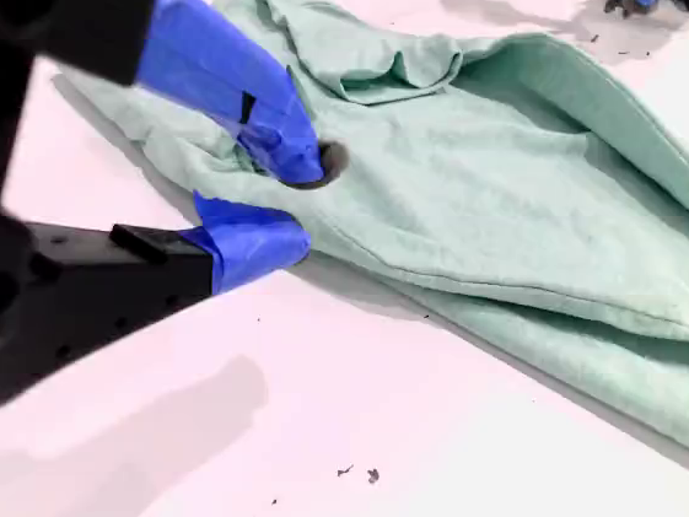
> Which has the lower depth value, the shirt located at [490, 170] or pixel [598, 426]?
Pixel [598, 426].
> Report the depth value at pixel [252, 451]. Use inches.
About 6.0 in.
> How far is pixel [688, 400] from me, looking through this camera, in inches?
About 6.5 in.
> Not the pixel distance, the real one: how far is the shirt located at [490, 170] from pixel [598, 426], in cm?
About 12.4 cm.
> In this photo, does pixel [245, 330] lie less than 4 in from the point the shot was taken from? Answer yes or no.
No.
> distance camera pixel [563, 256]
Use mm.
About 199 mm.
